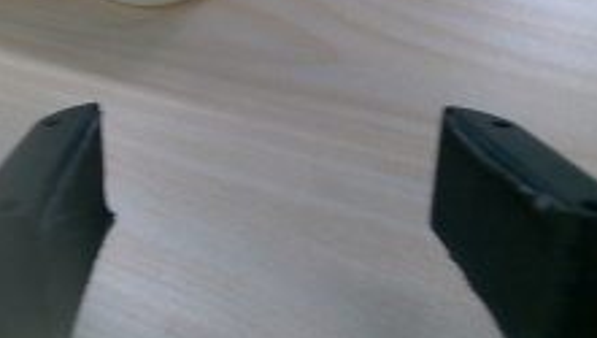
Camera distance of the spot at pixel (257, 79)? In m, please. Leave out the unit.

0.171

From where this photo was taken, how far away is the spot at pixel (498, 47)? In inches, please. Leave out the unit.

7.0

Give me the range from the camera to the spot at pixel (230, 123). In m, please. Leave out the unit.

0.163

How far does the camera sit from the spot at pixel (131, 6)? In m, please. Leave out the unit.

0.188

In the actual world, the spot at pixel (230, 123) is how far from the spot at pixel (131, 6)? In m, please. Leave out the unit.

0.061

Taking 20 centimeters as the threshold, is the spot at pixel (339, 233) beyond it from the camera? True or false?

False

